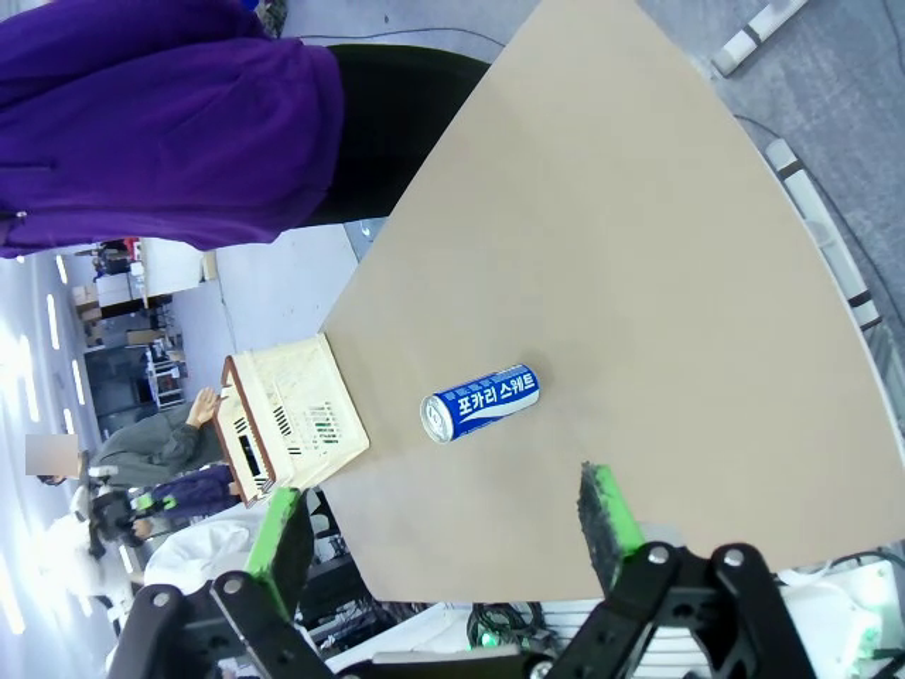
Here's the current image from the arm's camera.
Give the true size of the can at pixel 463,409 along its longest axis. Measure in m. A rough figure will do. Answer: 0.14 m
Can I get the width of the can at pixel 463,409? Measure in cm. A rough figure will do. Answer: 5 cm
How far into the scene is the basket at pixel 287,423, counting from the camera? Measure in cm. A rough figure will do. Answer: 89 cm
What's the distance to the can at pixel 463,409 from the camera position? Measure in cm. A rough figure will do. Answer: 51 cm
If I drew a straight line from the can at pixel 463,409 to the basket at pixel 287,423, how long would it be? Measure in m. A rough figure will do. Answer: 0.50 m
